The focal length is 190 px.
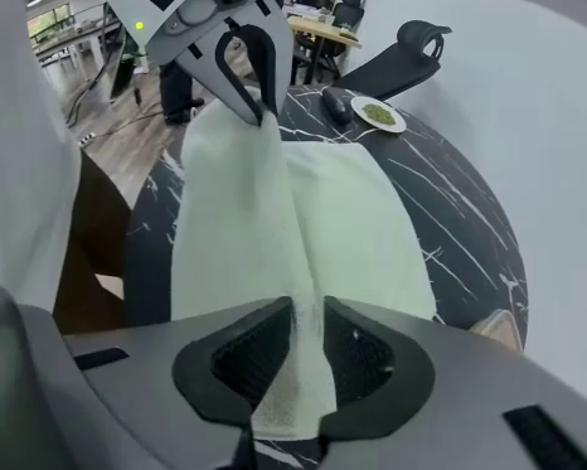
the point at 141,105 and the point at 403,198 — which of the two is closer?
the point at 403,198

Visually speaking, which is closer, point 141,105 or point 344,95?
point 344,95

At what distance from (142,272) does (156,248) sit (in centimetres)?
3.0

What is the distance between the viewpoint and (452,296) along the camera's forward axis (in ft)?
0.741

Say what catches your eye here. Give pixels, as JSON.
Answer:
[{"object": "towel", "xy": [272, 212]}]

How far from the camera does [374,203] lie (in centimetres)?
26.6

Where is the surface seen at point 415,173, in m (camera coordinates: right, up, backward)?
(0.245, 0.119, -0.326)

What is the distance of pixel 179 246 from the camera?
0.626 feet

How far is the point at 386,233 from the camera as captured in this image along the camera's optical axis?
9.76 inches

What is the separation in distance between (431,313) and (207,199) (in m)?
0.312

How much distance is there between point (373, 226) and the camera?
0.249 m

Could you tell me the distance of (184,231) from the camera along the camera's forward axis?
0.197 m

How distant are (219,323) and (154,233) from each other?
0.582 ft

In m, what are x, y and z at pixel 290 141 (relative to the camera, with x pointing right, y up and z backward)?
(-0.006, 0.155, -0.293)

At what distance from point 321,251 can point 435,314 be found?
178mm

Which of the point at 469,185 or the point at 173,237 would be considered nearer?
the point at 173,237

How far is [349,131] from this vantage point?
34.2cm

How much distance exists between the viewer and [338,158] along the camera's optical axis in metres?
0.291
